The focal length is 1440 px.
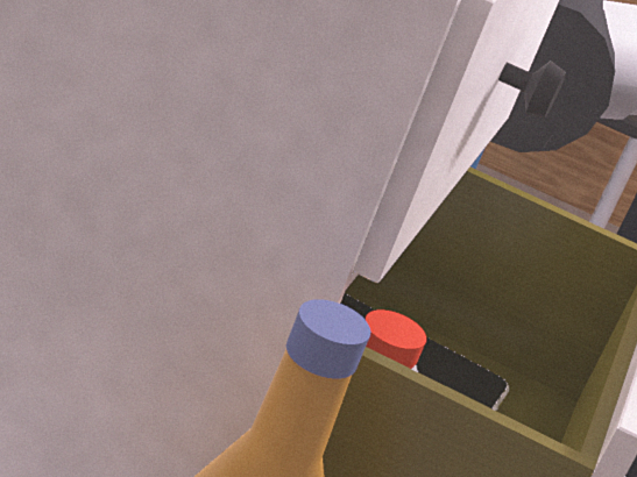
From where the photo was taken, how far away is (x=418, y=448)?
25.27 inches

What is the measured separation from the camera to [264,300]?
0.63 metres

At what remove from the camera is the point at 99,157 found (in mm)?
628

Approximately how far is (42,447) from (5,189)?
0.433 feet

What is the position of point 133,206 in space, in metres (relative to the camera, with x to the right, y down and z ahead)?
(-0.081, -0.014, 0.631)

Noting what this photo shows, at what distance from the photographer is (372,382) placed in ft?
2.09

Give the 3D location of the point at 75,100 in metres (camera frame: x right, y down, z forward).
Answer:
(-0.105, -0.060, 0.622)

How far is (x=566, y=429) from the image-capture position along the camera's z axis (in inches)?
33.22

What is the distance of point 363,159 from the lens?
58.6cm

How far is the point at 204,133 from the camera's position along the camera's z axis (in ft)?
1.99

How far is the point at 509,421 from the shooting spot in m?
0.63

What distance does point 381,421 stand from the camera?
644 millimetres

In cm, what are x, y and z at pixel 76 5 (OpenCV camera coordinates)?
(-10.2, -9.8, 60.5)
